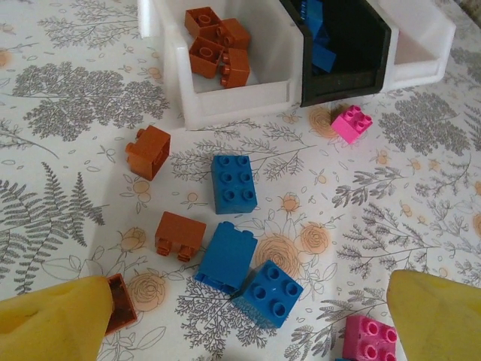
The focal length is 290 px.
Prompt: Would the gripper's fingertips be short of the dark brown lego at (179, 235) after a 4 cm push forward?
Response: Yes.

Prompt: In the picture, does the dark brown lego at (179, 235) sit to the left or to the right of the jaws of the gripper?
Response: Left.

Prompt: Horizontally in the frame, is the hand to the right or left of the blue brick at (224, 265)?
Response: Right.

